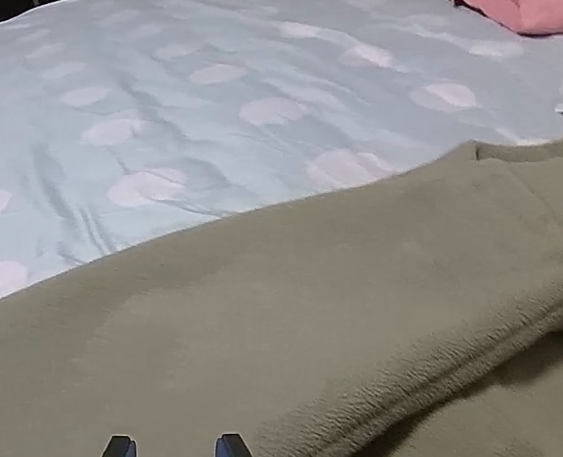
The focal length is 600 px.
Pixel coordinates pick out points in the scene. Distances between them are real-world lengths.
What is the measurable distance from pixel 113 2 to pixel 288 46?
57.5 cm

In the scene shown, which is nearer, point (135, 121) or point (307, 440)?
point (307, 440)

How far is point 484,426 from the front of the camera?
0.253 m

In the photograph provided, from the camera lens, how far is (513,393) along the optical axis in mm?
269

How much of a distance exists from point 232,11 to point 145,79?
11.04 inches

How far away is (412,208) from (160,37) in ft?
2.314

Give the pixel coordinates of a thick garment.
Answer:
(337, 333)

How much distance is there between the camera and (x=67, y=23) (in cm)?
111.3

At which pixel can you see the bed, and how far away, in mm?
(14, 157), 648 mm

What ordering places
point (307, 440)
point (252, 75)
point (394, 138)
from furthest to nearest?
point (252, 75)
point (394, 138)
point (307, 440)

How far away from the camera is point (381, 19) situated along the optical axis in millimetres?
866

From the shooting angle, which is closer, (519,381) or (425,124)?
(519,381)

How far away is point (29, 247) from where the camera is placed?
0.494 metres

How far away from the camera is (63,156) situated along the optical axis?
0.629 metres

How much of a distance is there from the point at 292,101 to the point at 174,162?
160 millimetres

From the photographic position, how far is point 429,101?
631mm

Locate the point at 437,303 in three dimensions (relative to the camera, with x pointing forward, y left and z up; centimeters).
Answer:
(27.1, -7.3, -3.3)

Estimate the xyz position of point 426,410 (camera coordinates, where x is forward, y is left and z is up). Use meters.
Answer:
(0.253, -0.066, -0.078)

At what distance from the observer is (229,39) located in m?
0.857
